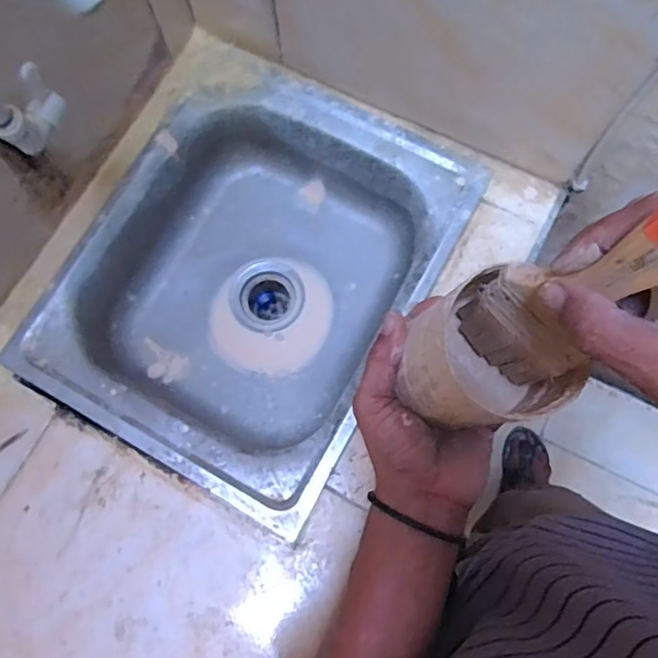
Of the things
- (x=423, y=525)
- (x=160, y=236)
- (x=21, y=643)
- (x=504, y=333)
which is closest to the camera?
(x=504, y=333)

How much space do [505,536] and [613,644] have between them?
0.158 meters

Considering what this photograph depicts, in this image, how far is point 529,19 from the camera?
1.667 ft

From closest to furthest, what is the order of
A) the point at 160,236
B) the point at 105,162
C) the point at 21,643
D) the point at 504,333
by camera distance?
the point at 504,333, the point at 21,643, the point at 105,162, the point at 160,236

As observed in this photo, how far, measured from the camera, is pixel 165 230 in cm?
77.6

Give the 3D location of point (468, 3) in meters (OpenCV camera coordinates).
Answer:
(0.130, -0.305, 0.517)

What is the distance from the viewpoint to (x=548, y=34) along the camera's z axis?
515mm

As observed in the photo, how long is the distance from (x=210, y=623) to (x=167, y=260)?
0.474 meters

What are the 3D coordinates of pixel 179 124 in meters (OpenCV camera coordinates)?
(-0.195, -0.267, 0.710)

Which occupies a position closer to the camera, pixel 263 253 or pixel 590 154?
pixel 590 154

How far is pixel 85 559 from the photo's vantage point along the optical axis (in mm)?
578

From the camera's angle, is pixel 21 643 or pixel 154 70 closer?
pixel 21 643

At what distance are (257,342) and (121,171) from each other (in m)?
0.288

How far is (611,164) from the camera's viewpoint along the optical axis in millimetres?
634

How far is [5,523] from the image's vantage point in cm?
59.6

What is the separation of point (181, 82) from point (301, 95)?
0.553ft

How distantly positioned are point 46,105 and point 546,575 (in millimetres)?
562

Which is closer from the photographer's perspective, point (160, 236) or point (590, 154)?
point (590, 154)

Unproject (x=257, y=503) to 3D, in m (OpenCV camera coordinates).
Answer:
(-0.079, 0.191, 0.586)

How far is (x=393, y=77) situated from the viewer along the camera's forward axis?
0.665 meters

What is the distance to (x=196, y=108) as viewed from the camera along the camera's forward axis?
71.5 cm

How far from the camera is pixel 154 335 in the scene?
753 mm

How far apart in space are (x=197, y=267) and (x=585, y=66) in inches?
20.89
